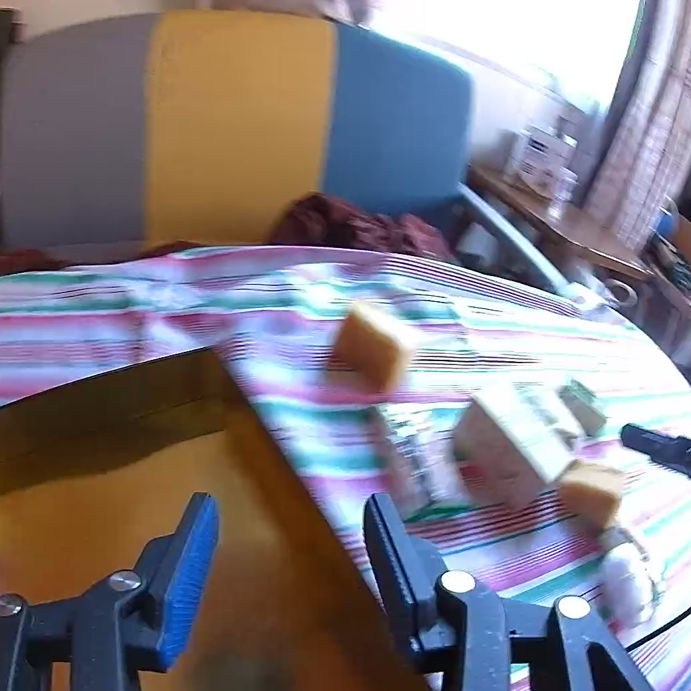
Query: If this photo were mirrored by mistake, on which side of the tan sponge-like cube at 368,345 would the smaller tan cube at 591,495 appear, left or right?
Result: left
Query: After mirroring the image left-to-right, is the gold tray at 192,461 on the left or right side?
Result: right
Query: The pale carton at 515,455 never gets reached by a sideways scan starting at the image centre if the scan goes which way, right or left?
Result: left
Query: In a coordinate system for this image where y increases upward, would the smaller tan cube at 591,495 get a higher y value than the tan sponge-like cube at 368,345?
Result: no
